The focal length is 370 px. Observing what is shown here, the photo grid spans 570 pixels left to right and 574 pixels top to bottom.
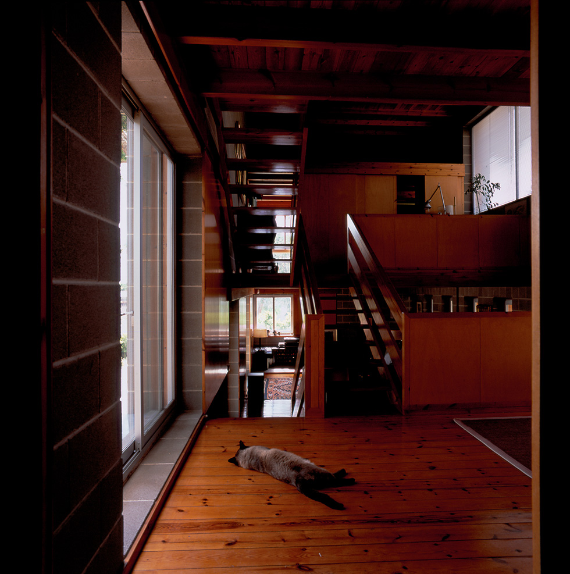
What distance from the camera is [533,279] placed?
1008 mm

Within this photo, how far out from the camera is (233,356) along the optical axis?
652 cm

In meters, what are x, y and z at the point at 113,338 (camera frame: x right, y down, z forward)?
(-0.68, 0.20, 1.46)

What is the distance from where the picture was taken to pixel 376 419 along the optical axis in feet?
11.4

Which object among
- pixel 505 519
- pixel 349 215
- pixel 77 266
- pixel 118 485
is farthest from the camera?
pixel 349 215

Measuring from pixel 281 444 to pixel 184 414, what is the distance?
1000 millimetres

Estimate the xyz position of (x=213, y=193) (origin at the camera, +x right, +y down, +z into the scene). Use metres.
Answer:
(-0.76, -1.00, 3.94)

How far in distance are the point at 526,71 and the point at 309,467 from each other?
3.61 metres

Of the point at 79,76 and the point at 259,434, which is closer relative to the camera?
the point at 79,76

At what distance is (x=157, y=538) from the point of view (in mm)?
1820

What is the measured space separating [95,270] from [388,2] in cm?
226

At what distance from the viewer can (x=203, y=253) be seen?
3439 millimetres

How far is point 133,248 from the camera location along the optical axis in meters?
2.42

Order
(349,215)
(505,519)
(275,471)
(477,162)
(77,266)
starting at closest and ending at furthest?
(77,266), (505,519), (275,471), (349,215), (477,162)

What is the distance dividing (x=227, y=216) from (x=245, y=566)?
12.0 ft

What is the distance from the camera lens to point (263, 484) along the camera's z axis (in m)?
2.34

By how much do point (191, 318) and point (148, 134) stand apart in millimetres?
1601

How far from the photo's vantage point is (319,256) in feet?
25.5

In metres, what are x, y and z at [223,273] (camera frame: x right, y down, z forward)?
(-0.79, -0.17, 4.70)

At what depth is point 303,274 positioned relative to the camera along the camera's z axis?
4961mm

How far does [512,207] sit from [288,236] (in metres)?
6.62

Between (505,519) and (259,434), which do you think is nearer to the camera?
(505,519)
